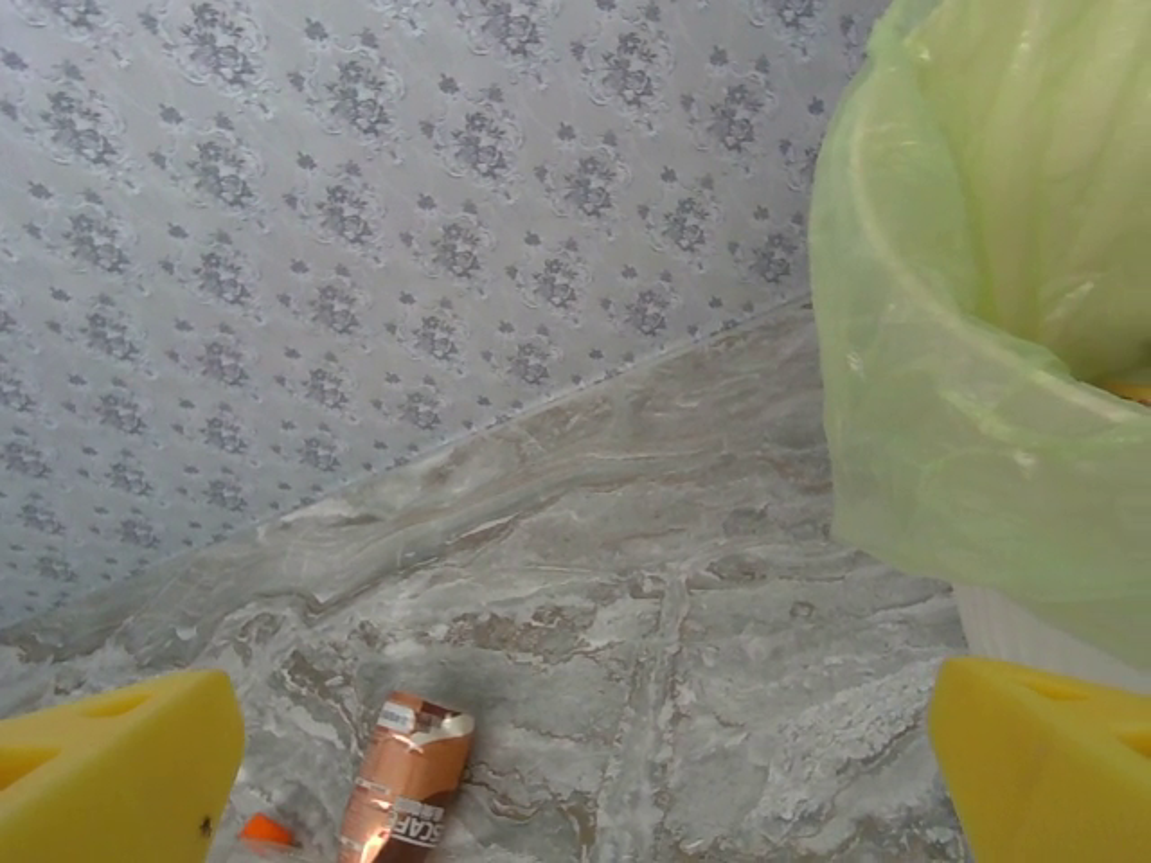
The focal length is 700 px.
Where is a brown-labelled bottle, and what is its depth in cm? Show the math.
Pixel: (405, 802)
Opposite edges: (358, 772), (450, 803)
Size in pixels = sqrt((450 - 358)**2 + (803 - 772)**2) = 97 px
Actual size ~ 5.7 cm
Depth = focal length * actual size / size in pixels = 700 * 5.7 / 97 = 41.1 cm
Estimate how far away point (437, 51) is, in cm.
45.7
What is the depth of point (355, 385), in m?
0.636
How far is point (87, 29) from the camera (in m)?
0.426
